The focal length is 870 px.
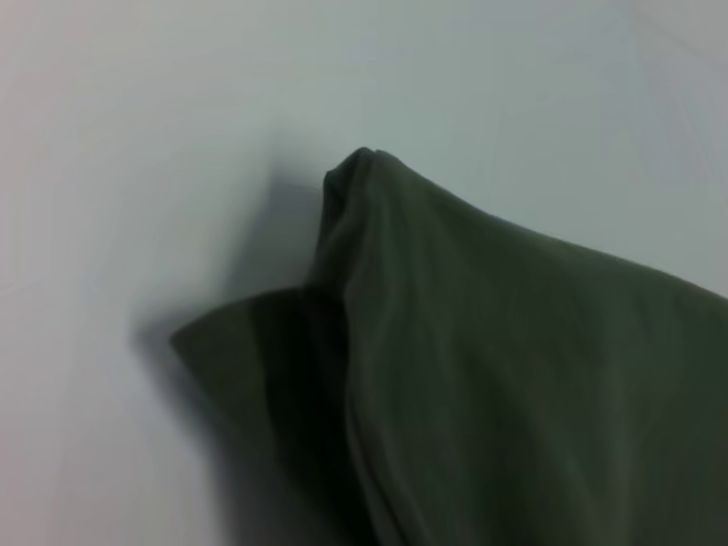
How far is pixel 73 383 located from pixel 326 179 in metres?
0.100

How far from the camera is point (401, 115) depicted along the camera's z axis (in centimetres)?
28.7

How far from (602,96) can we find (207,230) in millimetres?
230

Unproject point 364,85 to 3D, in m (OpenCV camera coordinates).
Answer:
(0.000, -0.061, 0.281)

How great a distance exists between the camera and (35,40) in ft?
0.674

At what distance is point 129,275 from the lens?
0.198 m

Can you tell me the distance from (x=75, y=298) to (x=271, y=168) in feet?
0.237

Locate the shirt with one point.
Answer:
(525, 394)

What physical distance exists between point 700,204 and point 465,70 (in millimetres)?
150

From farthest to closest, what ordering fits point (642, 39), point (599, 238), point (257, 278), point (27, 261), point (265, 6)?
point (642, 39) → point (599, 238) → point (265, 6) → point (257, 278) → point (27, 261)

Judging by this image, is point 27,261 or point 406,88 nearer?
point 27,261

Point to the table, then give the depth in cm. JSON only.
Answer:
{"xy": [80, 125], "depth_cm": 20.5}

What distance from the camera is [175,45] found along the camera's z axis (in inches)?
9.25

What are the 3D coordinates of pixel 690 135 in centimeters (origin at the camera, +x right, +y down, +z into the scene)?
(15.7, -6.6, 42.7)

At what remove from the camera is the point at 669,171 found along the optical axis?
1.308ft

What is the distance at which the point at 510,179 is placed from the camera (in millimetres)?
314

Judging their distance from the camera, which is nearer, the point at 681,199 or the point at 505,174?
the point at 505,174

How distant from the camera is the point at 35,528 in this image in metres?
0.168

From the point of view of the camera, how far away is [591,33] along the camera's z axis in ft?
1.312
